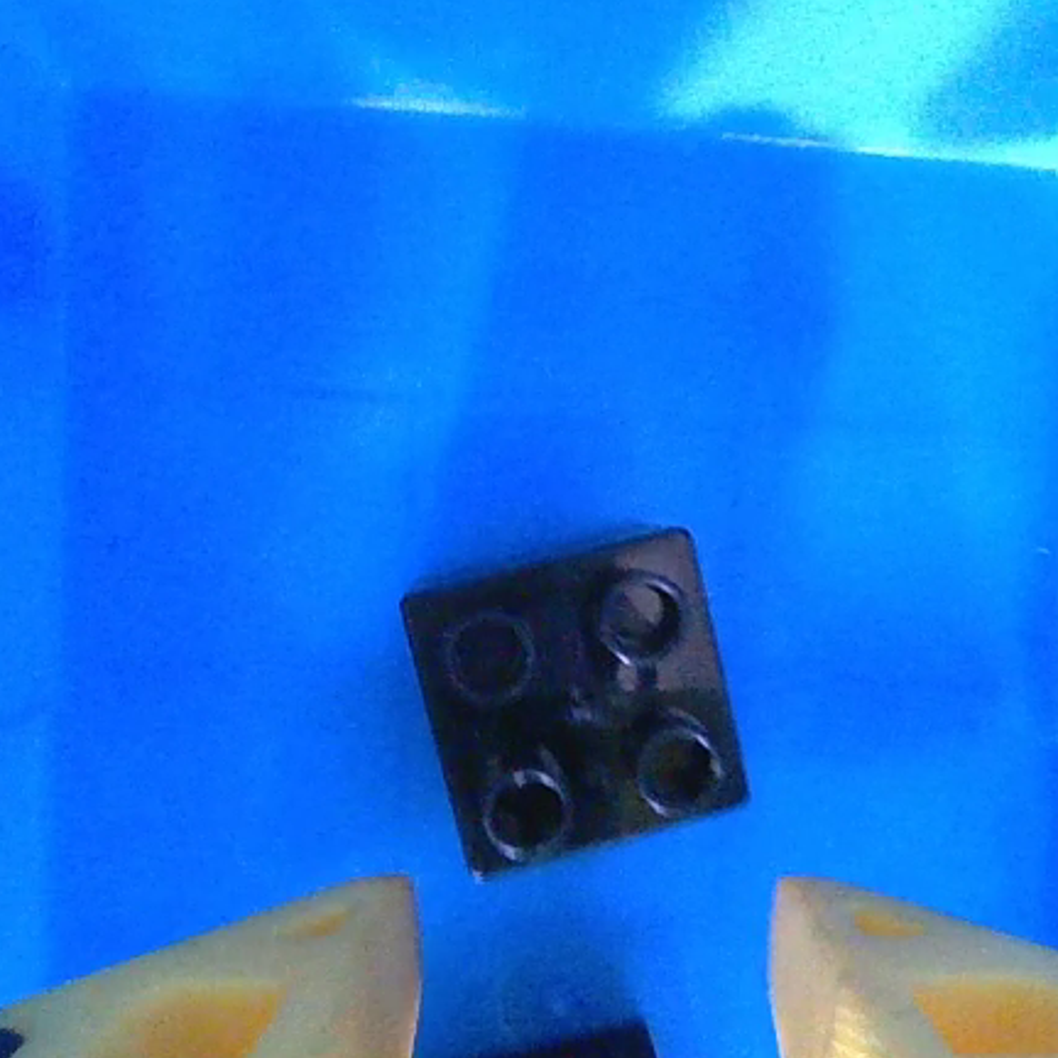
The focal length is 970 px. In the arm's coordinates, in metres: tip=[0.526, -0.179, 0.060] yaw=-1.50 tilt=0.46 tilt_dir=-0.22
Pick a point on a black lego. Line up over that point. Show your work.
Black lego: pixel (576, 699)
Going straight down, the gripper lands at: (560, 843)
Offset right in the image ~ 0.000 m
Offset up in the image ~ 0.022 m
Image right, in the arm's axes = (cos(yaw), sin(yaw)) = (cos(-1.50), sin(-1.50)) = (0.071, -0.997)
Image up, in the arm's axes = (-sin(yaw), cos(yaw)) = (0.997, 0.071)
Move = offset right * image right + offset up * image up = 0.000 * (0.071, -0.997) + 0.022 * (0.997, 0.071) = (0.022, 0.002) m
Goal = tip + move = (0.526, -0.179) + (0.022, 0.002) = (0.548, -0.177) m
Distance to move = sqrt(0.022**2 + 0.002**2) = 0.022 m
Lined up to begin with (within 0.02 m)? 0.022 >= 0.02, so no
